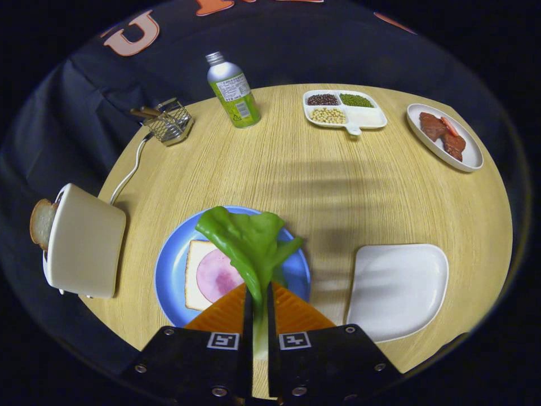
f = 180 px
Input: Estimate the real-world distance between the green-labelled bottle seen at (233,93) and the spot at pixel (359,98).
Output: 0.268 m.
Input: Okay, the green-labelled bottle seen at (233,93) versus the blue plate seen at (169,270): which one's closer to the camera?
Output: The blue plate.
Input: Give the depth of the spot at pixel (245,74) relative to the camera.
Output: 0.461 m.
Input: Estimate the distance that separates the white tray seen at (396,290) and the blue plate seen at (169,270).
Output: 0.302 m.
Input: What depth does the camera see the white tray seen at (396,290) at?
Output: 0.154 m.
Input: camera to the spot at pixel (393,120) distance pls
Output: 0.278 m.
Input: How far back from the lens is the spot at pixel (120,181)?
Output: 0.413 m.
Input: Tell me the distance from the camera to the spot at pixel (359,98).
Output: 0.309 m.
